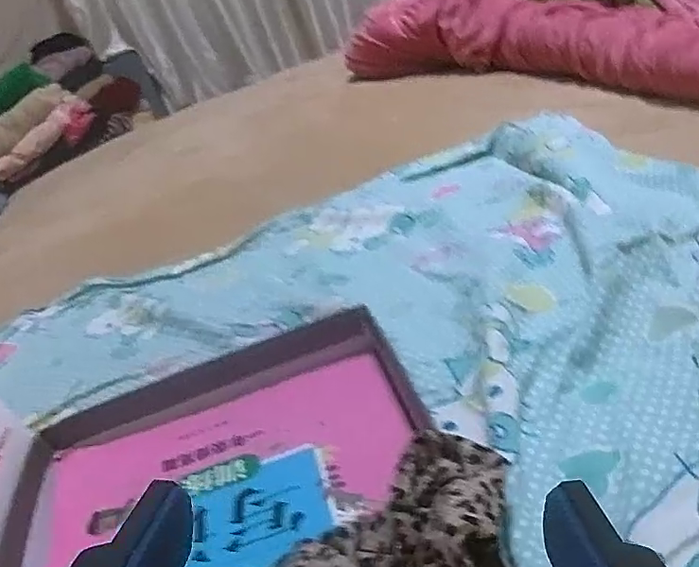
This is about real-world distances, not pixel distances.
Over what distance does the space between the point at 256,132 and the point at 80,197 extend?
39.9 cm

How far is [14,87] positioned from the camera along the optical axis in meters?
1.671

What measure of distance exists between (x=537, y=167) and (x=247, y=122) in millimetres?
775

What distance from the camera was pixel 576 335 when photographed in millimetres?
291

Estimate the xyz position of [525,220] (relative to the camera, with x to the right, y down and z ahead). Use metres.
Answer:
(0.131, -0.048, 0.423)

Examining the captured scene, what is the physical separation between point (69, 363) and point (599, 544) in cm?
49.8

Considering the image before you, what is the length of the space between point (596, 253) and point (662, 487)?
162 millimetres

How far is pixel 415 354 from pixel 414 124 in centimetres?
48.8

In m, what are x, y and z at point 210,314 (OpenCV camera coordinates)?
(-0.113, 0.024, 0.465)

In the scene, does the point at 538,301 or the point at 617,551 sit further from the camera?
the point at 538,301

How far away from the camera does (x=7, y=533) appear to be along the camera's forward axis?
254 millimetres

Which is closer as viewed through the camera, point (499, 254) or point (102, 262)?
point (499, 254)

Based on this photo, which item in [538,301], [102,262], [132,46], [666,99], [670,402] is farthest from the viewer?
[132,46]

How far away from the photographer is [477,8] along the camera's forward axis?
2.807ft

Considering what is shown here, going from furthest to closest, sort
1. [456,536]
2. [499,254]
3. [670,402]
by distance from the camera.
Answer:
1. [499,254]
2. [670,402]
3. [456,536]

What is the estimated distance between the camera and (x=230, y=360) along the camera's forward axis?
1.103 ft

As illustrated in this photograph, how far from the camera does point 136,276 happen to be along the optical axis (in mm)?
580

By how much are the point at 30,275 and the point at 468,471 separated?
0.757 m

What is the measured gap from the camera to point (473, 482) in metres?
0.179

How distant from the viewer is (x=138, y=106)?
7.744 feet

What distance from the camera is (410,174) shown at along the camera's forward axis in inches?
22.72

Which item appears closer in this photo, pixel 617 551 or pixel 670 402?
pixel 617 551

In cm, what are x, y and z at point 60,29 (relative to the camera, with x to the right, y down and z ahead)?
(-139.2, -124.6, 238.3)
